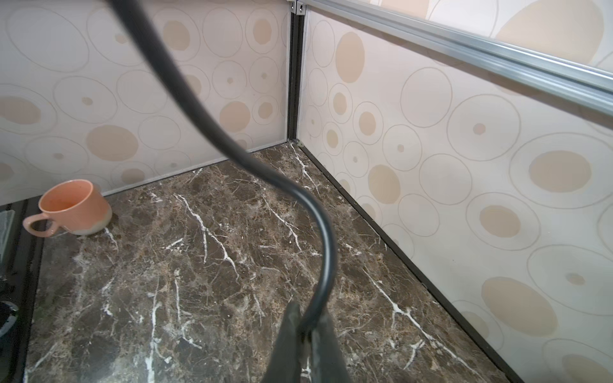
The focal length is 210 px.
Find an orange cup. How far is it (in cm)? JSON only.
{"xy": [67, 196], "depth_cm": 48.1}
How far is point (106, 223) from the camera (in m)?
0.516
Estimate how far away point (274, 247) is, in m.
0.531
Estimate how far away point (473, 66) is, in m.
0.341
